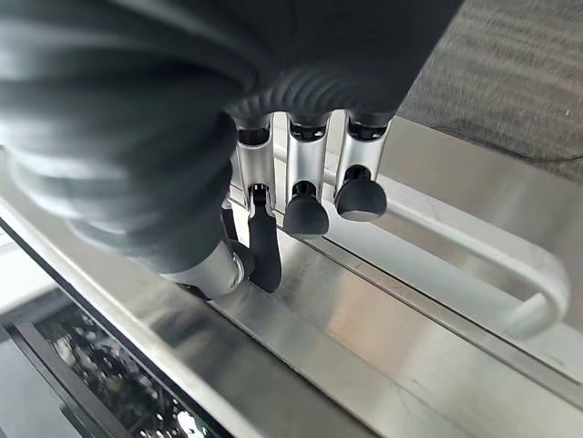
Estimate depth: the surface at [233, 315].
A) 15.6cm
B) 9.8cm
A)
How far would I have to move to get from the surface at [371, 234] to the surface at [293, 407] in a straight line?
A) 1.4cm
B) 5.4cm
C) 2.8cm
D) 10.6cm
D)
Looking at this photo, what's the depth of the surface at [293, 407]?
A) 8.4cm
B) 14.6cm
B)
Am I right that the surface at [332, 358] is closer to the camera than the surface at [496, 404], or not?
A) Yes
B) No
B)
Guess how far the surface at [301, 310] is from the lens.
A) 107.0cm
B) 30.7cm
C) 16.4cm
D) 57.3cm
C)
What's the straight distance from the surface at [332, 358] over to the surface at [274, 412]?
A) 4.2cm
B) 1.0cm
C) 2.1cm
A)
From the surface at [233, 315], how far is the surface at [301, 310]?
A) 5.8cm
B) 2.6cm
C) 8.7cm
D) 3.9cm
D)
